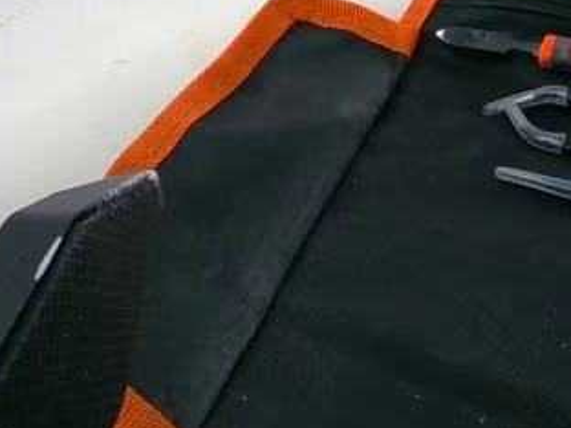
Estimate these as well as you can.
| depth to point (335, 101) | 0.222 meters. |
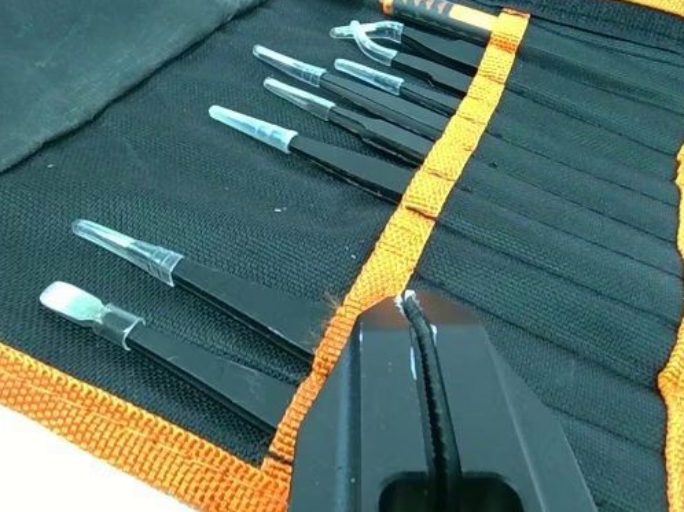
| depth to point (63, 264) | 0.117 meters. |
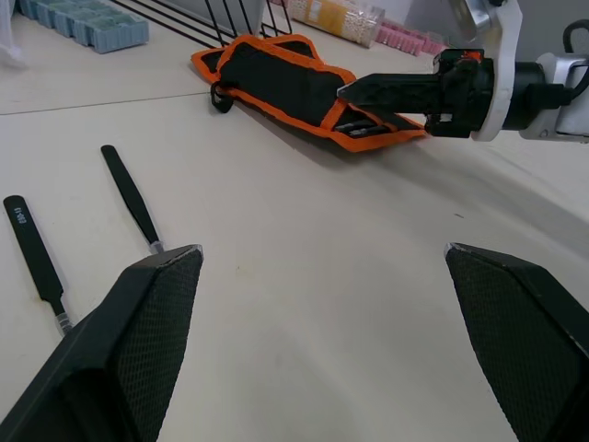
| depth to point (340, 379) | 0.152 meters. |
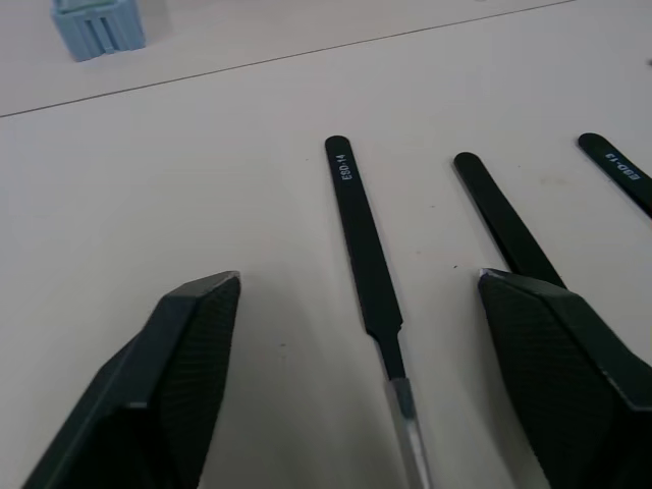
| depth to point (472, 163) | 0.130 meters. |
